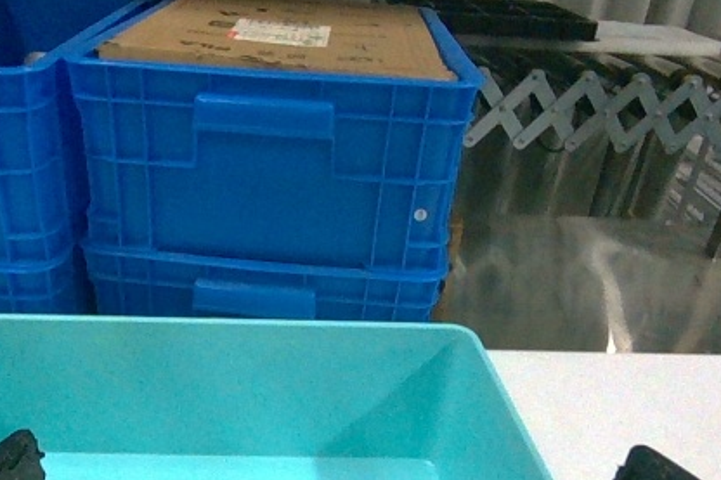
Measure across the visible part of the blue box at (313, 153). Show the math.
Actual size ≈ 29.2 cm
Edge pixels: (89, 178), (461, 137)
Size in pixels = √((461 − 89)² + (178 − 137)²) = 374 px
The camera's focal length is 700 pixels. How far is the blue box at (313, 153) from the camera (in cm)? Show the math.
Distance = focal length × actual size / size in pixels = 700 × 29.2 / 374 = 54.7 cm
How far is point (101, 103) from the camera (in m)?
0.526
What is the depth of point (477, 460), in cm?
37.2
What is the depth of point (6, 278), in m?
0.560
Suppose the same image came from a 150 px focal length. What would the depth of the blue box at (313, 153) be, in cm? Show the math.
Distance = focal length × actual size / size in pixels = 150 × 29.2 / 374 = 11.7 cm
